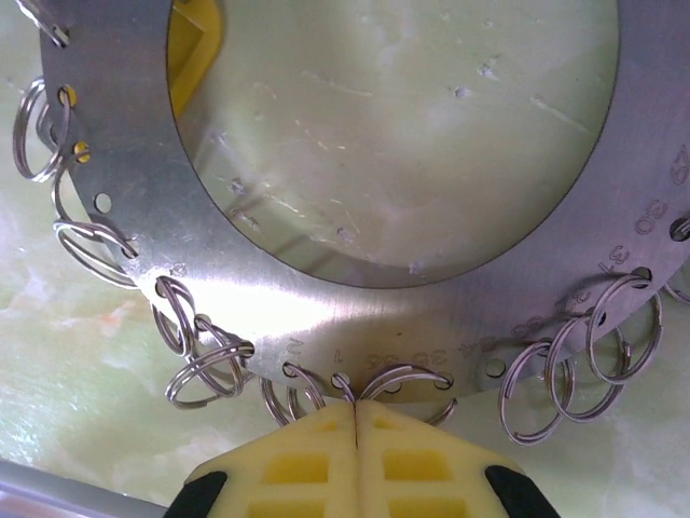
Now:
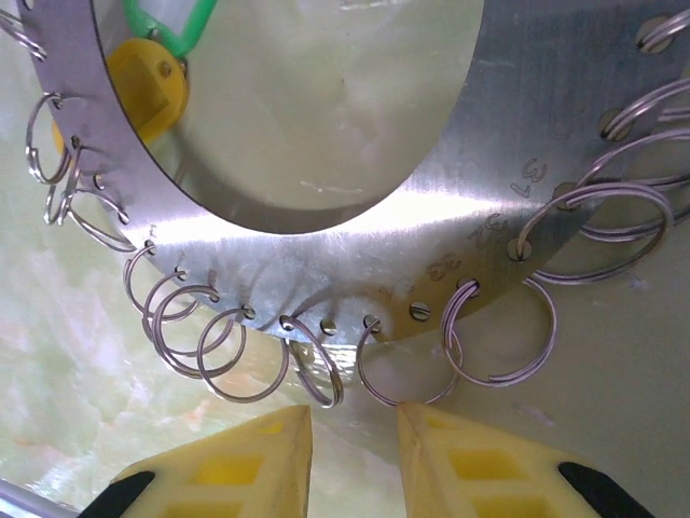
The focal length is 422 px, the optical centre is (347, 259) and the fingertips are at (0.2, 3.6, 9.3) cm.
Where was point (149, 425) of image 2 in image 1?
[43, 328]
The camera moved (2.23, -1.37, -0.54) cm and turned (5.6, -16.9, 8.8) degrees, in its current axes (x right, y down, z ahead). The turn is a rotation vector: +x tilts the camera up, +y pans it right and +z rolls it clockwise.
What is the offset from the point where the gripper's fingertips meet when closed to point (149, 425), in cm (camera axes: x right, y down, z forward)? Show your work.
Same point in image 1: (43, 328)
Lens distortion: small
Corrected for the turn = (43, 328) rotated by (-5.6, 16.9, -8.8) degrees = (212, 390)
Disparity in x = 212 - 149 = 63 px
Pixels from centre = 212 - 347 = -135 px
Depth = (focal length · move right - pixels from centre · move ahead) / disparity = (422 · 2.23 - (-135) · (-0.54)) / 63 = (941.06 - 72.9) / 63 = 868.16 / 63 = 13.8 cm
Right of the camera = (x - centre x) · depth / focal length = (149 - 347) · 13.8 / 422 = -6.5 cm
Down from the camera = (y - centre y) · depth / focal length = (425 - 259) · 13.8 / 422 = 5.4 cm
Offset = (right, down, depth) - fingertips = (-6.5, 5.4, 13.8) - (0.2, 3.6, 9.3) = (-6.7, 1.8, 4.5) cm
If I closed now, would that point be between the fingertips? no
